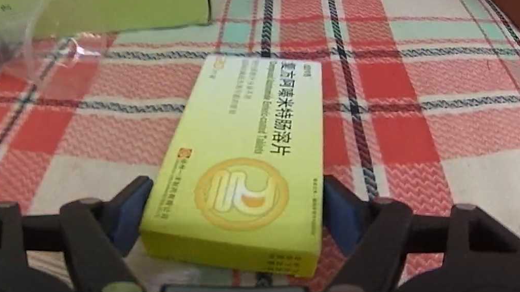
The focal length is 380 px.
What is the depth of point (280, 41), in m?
0.259
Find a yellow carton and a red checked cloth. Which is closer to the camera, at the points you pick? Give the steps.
Yellow carton: pixel (236, 191), depth: about 12.8 cm
Red checked cloth: pixel (444, 105), depth: about 20.1 cm
Depths: 12.8 < 20.1
Closer to the camera: yellow carton
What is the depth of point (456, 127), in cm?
18.8
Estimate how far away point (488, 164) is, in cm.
16.6
